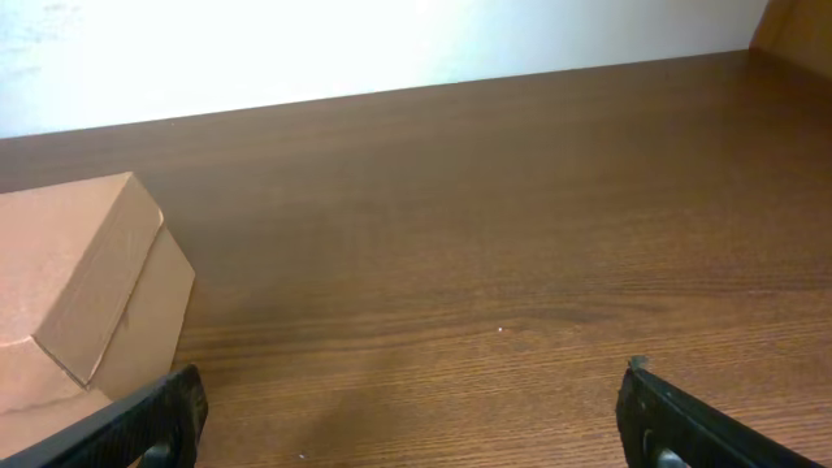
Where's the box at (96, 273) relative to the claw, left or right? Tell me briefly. Looks like left.
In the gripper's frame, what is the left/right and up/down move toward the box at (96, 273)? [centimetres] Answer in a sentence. Move the gripper 16.8 cm to the left and 4.1 cm down.
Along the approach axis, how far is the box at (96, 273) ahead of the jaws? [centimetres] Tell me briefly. 11.9 cm or so.
